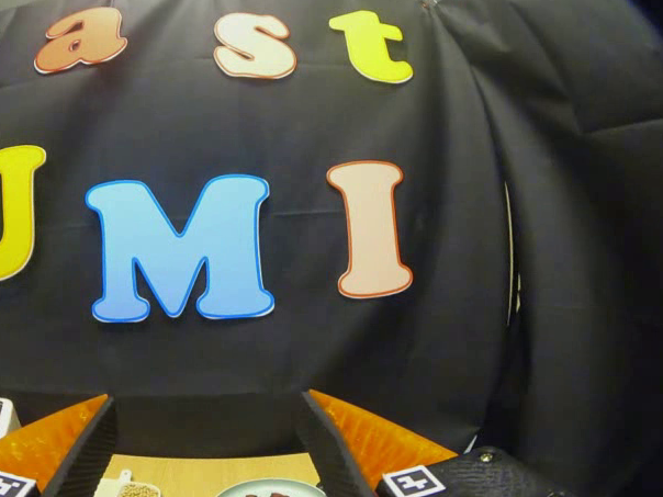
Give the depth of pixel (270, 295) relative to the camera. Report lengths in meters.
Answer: 0.665
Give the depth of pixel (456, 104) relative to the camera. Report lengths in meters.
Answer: 0.857
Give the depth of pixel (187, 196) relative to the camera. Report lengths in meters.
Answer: 0.619
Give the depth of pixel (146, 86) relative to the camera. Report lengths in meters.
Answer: 0.600
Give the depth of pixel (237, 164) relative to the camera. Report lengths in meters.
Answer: 0.658
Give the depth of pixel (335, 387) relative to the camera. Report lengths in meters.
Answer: 0.700
